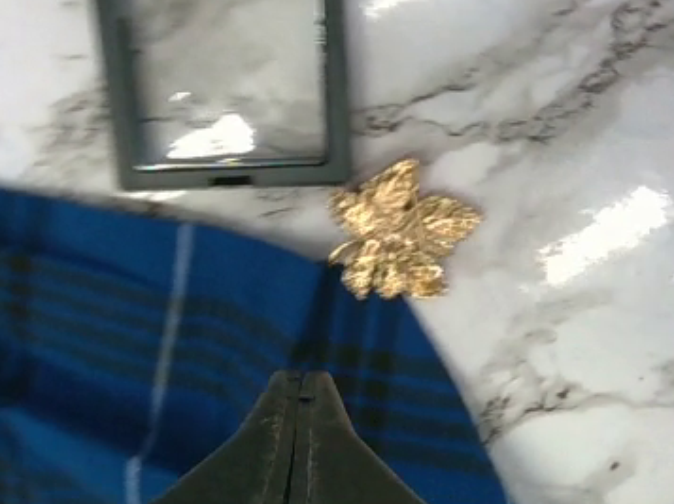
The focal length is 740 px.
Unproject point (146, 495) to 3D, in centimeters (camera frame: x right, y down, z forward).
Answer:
(-5.8, 7.4, 22.0)

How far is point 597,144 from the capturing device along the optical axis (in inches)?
8.20

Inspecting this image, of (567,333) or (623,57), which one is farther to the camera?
(567,333)

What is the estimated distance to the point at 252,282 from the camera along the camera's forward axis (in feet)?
0.732

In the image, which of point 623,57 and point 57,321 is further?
point 57,321

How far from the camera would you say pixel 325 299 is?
0.727 ft

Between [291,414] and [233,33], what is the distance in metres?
0.132

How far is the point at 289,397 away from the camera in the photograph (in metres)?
0.125

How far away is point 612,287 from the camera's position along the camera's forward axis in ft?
0.716

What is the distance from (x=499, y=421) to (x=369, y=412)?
0.043m

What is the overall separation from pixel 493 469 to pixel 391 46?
0.418 feet

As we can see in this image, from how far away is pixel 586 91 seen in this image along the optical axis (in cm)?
20.5

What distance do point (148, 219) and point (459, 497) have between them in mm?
124

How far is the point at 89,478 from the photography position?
228 mm

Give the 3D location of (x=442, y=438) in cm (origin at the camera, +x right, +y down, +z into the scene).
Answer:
(3.2, 5.6, 22.0)

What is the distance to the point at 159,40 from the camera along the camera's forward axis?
0.215 m

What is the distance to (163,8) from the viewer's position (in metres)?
0.212

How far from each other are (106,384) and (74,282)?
3.6 centimetres

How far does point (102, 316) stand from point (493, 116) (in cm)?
13.1

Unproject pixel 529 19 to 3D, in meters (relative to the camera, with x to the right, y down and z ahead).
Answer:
(0.052, -0.062, 0.202)
